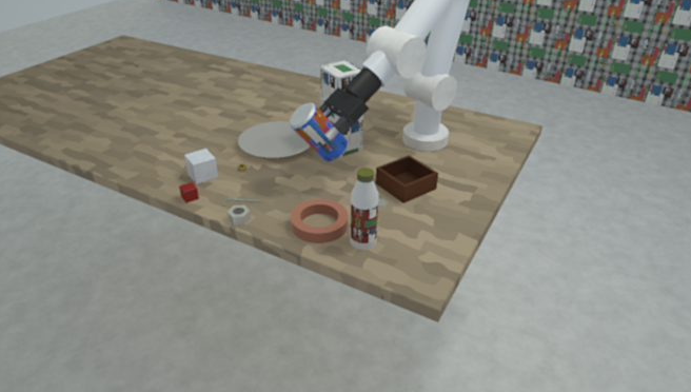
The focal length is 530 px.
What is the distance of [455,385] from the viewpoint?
1.684 meters

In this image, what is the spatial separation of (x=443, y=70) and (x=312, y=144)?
0.371 metres

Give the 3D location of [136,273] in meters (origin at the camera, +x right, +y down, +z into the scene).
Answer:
(-0.832, 0.308, 2.081)

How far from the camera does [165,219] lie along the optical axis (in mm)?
2374

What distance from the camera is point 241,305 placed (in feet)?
6.396

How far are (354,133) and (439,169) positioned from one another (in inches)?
8.56

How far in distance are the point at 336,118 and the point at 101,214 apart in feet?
5.389

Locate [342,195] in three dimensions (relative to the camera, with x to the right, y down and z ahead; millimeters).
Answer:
(-6, -2, 1138)

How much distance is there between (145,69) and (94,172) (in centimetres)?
66.8

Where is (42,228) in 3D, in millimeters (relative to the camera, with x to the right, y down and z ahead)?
(-1350, 143, 2313)

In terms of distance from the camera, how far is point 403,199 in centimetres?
110.9

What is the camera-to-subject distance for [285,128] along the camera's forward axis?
1370mm

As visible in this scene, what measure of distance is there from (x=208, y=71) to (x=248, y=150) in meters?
0.607

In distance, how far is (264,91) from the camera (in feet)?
5.254

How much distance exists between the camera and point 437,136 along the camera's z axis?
1289 millimetres

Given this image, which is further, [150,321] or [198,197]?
[150,321]

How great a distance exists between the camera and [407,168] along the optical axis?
1208 millimetres

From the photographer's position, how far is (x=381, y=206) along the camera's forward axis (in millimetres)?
1104

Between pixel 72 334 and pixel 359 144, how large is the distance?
4.195ft
